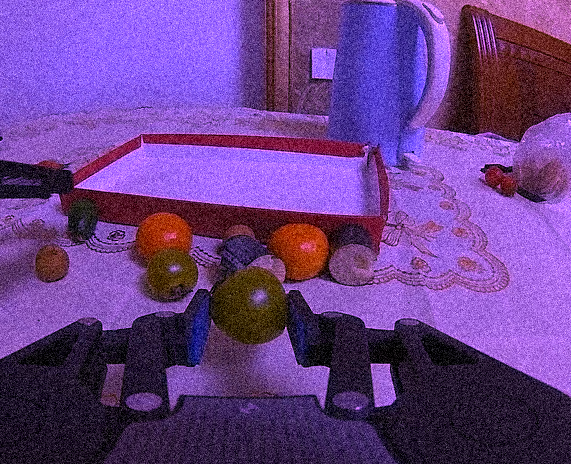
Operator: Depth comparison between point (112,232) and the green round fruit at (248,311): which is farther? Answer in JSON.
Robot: {"estimate": "point (112,232)"}
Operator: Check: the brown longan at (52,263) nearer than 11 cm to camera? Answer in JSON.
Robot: {"estimate": false}
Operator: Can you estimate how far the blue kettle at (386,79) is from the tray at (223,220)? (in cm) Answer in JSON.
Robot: {"estimate_cm": 29.6}
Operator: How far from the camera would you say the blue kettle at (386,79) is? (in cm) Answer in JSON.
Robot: {"estimate_cm": 41.7}
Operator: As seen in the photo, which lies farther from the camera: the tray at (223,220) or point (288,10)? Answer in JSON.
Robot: {"estimate": "point (288,10)"}
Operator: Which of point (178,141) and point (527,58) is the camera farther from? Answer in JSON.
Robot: {"estimate": "point (527,58)"}
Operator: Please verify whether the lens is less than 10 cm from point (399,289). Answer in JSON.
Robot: {"estimate": false}
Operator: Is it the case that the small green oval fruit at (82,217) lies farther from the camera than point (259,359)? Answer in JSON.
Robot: {"estimate": true}
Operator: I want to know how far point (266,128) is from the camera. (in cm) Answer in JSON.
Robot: {"estimate_cm": 60.3}
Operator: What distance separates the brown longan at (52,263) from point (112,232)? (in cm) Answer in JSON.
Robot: {"estimate_cm": 8.0}
